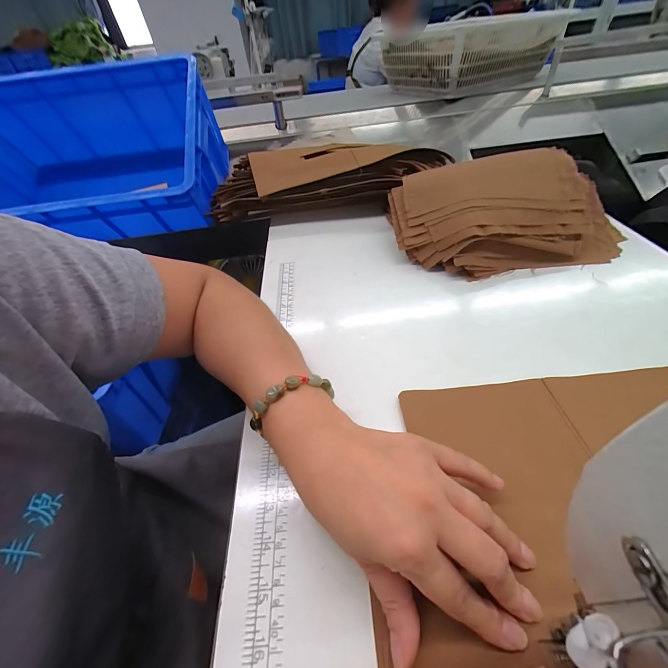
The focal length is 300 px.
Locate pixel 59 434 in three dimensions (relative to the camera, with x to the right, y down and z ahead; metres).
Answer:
(-0.179, 0.065, 0.197)

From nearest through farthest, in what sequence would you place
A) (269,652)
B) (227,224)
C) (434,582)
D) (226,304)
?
(434,582) < (269,652) < (226,304) < (227,224)

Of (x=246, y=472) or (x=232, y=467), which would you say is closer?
(x=246, y=472)

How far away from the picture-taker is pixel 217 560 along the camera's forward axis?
0.324 m

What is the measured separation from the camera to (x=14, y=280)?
0.598ft

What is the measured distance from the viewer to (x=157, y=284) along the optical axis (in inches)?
10.30

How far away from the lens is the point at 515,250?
0.390 meters

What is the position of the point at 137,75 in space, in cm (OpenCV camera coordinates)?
(-39.9, -52.3, 61.2)

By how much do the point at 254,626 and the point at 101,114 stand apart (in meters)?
0.941

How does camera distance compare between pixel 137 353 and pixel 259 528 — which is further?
pixel 137 353

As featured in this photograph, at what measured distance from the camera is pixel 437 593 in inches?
6.23

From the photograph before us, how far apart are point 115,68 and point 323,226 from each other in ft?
1.775

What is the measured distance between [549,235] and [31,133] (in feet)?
3.360

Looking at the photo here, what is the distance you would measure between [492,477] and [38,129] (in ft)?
3.376

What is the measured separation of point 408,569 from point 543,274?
1.258 ft

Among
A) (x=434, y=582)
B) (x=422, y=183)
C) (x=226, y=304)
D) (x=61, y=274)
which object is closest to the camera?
(x=434, y=582)

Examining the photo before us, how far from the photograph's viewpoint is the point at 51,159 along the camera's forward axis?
2.347ft

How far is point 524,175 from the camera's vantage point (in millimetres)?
398

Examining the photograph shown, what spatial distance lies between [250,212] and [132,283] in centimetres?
32.0

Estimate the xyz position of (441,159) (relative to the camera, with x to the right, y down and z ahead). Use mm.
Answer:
(184, -297, 515)

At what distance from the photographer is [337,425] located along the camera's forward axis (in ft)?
0.695

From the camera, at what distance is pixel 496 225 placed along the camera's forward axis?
378mm

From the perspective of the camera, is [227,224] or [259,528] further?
[227,224]
